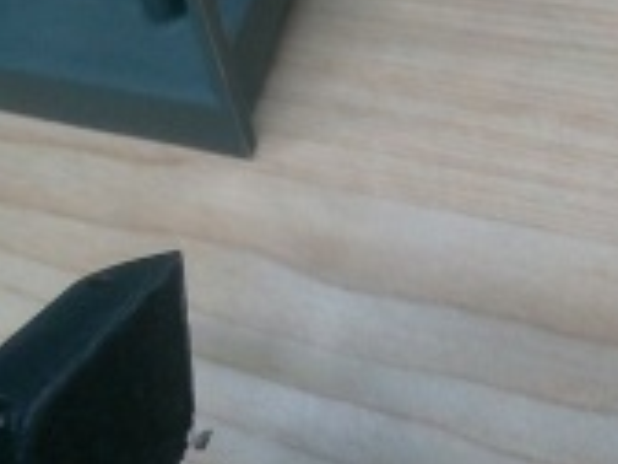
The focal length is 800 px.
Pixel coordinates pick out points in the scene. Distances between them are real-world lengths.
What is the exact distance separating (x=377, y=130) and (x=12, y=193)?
2.73 inches

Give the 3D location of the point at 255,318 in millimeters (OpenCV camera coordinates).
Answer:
(-8, 14, 132)

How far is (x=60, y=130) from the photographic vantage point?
0.17 metres

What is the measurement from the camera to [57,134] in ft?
0.55

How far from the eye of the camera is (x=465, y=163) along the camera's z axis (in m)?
0.14

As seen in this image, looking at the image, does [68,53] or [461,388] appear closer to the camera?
[461,388]

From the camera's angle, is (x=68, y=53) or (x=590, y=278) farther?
(x=68, y=53)

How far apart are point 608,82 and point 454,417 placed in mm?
75

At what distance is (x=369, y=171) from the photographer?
0.481 feet

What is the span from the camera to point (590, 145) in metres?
0.14

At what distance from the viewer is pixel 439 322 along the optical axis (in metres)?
0.12

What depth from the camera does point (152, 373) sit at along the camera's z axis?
86mm

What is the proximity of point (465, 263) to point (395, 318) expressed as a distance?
0.050 ft

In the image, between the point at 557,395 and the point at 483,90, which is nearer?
the point at 557,395

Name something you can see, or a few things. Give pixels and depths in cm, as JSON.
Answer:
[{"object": "basket", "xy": [101, 27], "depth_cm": 15.7}]

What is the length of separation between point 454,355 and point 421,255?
20mm

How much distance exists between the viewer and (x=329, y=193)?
0.14 metres

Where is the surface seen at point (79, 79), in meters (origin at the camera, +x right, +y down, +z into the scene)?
(-0.041, -0.028, 0.155)
